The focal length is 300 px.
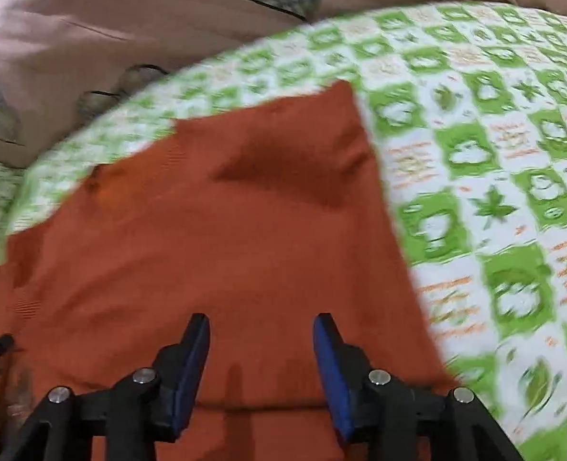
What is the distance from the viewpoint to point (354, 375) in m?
0.079

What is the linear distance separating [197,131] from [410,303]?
0.225 meters

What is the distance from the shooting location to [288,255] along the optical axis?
6.89 inches

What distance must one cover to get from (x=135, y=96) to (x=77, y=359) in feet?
1.140

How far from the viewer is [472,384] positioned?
98mm

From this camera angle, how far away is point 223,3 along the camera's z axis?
0.902ft

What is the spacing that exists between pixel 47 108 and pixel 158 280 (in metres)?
0.441

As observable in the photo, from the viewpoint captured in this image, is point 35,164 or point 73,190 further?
point 35,164

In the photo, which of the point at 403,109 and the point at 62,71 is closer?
the point at 403,109

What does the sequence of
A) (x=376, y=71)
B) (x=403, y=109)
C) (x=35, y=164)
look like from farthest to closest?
(x=35, y=164), (x=376, y=71), (x=403, y=109)

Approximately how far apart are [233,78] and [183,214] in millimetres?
175

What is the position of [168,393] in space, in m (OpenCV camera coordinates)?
(-0.031, 0.045, 0.067)

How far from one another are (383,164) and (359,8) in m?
0.244

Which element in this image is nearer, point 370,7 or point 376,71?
point 376,71

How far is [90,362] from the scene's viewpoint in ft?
0.599

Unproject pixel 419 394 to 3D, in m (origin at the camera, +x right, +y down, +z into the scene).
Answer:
(0.041, 0.047, 0.070)

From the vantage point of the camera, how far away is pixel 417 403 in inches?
2.64

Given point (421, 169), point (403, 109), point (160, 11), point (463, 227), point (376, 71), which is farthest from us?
point (160, 11)

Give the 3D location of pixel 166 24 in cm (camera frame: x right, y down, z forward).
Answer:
(-14.1, -26.5, 28.4)

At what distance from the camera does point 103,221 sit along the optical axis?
0.263 m

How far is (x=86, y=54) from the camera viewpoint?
290mm

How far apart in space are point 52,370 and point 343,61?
40.4cm

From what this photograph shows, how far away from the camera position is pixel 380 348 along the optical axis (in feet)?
0.414
